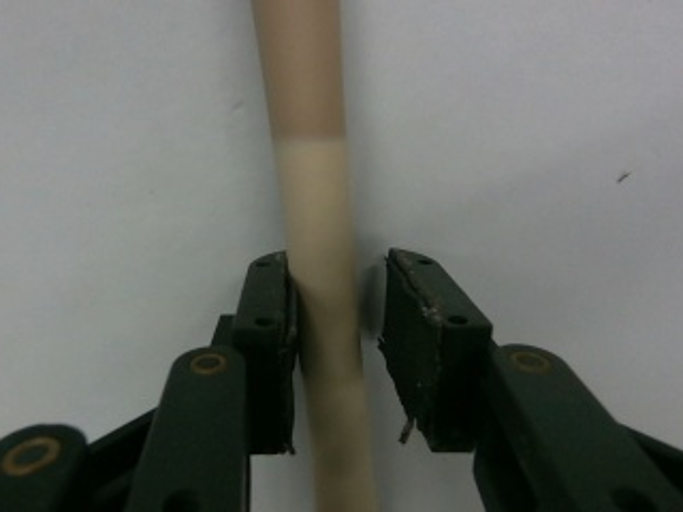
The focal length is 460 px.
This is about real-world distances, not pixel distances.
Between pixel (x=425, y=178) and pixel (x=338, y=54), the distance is 2 inches.
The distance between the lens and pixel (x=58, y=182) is 5 inches.
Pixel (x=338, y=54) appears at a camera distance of 3 inches.
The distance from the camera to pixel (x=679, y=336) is 5 inches.
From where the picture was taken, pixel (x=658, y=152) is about 5 inches away.
